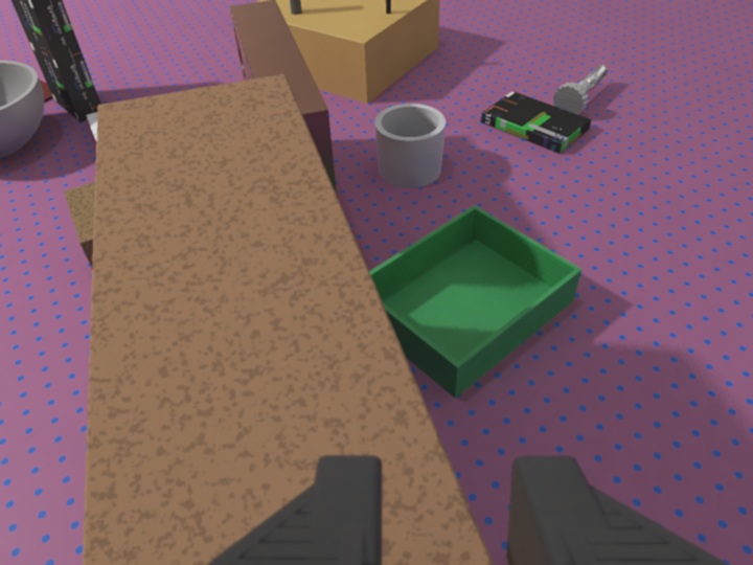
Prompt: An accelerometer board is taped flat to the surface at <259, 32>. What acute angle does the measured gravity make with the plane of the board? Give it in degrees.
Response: 90 deg

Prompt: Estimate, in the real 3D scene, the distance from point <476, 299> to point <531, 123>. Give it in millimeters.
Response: 207mm

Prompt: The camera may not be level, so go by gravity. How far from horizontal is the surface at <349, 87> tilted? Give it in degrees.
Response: 90 deg

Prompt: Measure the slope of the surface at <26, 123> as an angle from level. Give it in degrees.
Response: 69 deg

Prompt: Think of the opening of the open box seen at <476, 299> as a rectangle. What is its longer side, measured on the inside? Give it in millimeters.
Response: 104mm

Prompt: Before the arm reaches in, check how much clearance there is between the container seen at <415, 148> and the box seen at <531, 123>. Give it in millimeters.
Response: 69mm

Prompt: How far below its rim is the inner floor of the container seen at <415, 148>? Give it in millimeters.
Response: 37mm

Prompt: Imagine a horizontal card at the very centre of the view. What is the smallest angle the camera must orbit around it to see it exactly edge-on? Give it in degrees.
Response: 45 deg

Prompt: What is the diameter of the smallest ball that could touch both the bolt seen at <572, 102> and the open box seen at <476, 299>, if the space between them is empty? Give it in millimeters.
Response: 187mm

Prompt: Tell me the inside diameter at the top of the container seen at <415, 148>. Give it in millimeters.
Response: 45mm

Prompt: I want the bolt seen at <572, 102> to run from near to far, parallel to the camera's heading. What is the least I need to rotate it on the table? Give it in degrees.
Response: 40 deg

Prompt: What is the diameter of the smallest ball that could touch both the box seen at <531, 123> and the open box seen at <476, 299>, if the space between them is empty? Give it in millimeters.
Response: 130mm

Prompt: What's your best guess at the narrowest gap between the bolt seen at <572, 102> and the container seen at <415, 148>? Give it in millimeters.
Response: 128mm

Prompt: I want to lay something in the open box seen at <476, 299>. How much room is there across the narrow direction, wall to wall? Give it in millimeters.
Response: 82mm

